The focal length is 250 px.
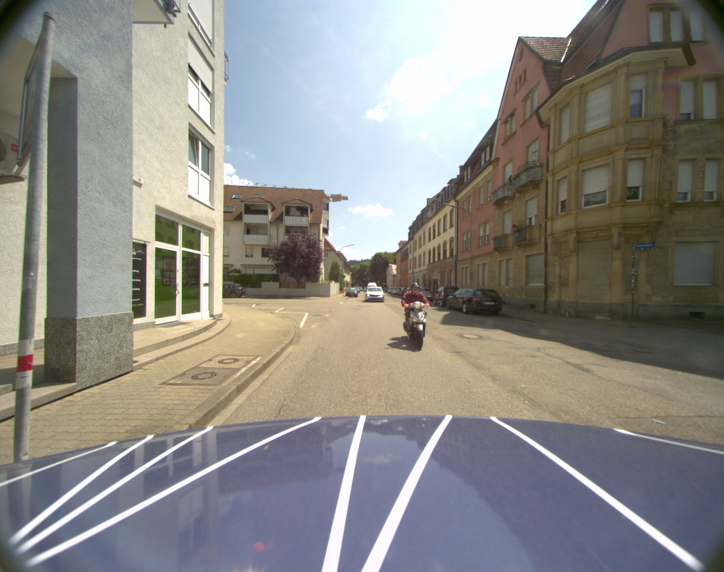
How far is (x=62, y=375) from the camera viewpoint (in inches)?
121

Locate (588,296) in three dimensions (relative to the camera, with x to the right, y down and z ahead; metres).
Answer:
(10.24, 0.33, 11.58)

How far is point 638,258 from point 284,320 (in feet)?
49.5

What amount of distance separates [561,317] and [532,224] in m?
6.30

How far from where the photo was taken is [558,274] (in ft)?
42.1

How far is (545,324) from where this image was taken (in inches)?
422

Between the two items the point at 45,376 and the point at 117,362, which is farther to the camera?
the point at 117,362

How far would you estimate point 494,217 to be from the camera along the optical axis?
64.0 ft

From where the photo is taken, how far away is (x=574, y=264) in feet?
38.9

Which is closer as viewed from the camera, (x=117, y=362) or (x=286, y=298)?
(x=117, y=362)

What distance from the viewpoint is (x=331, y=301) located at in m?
24.1

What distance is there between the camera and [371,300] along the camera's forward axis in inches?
1029

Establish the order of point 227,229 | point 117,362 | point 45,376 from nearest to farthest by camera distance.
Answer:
point 45,376
point 117,362
point 227,229

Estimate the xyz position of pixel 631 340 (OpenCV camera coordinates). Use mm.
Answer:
(8270, 1575, 7852)

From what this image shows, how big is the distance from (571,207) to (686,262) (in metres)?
4.92

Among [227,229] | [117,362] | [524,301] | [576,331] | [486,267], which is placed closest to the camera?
[117,362]

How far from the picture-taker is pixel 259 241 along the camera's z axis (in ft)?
105

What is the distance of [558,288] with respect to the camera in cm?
1281

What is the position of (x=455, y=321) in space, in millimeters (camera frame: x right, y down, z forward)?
(4106, 1454, 11360)

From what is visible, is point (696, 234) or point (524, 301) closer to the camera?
point (696, 234)

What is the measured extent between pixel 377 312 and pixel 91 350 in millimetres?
12002

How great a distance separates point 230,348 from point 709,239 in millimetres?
18096

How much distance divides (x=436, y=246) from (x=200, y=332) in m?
31.7
